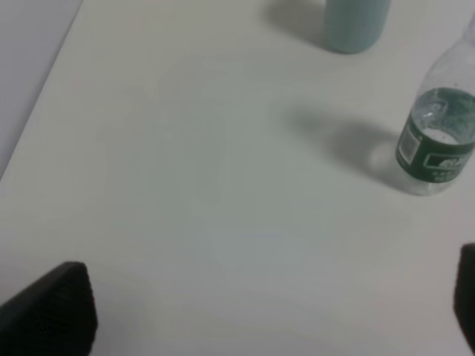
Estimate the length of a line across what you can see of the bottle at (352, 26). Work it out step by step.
Real span ≈ 5.8 cm
Endpoints: (323, 26), (383, 26)
Apparent span = 383 - 323 = 60 px
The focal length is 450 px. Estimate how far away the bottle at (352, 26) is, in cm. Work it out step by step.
Depth = focal length × real span / apparent span = 450 × 5.8 / 60 = 43.5 cm
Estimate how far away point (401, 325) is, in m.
0.34
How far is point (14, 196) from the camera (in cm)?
41.4
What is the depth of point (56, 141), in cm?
44.3
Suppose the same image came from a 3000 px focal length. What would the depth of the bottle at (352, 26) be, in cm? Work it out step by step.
Depth = focal length × real span / apparent span = 3000 × 5.8 / 60 = 290.0 cm
